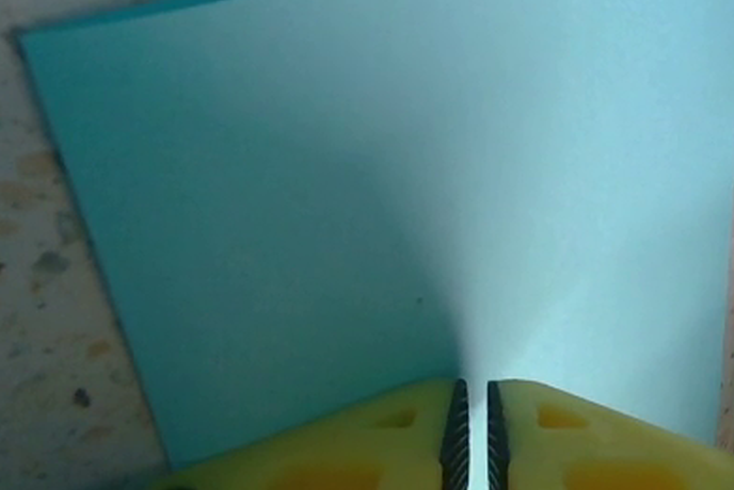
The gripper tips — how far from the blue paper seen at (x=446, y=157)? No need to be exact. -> About 4 centimetres
